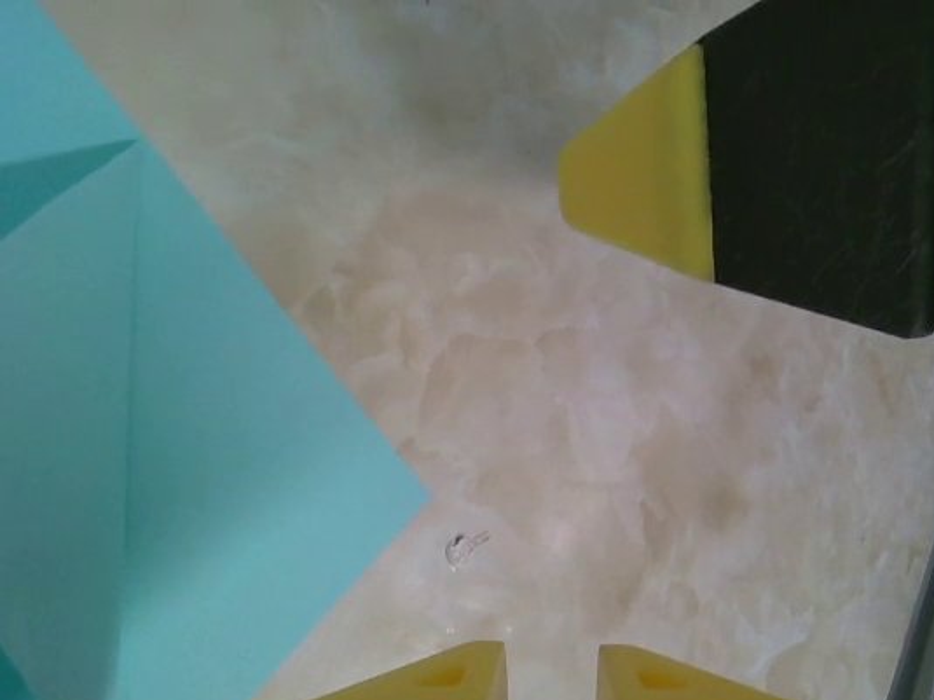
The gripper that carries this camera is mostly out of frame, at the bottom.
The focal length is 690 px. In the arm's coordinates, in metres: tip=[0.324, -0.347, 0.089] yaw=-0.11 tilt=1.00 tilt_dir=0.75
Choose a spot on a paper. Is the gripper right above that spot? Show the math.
Paper: at (199, 489)
Going straight down, the gripper lands at: (305, 644)
Gap right in the image ≈ -0.024 m
Gap up in the image ≈ 0.030 m
Image right, in the arm's axes = (cos(yaw), sin(yaw)) = (cos(-0.11), sin(-0.11)) = (0.994, -0.110)
Image up, in the arm's axes = (-sin(yaw), cos(yaw)) = (0.110, 0.994)
Move = gap right · image right + gap up · image up = -0.024 · (0.994, -0.110) + 0.030 · (0.110, 0.994) = (-0.021, 0.032) m
Goal = tip + move = (0.324, -0.347) + (-0.021, 0.032) = (0.303, -0.315) m
Distance to move = √((-0.021)² + 0.032²) = 0.038 m
Lined up (within 0.02 m)? 0.038 ≥ 0.02, so no
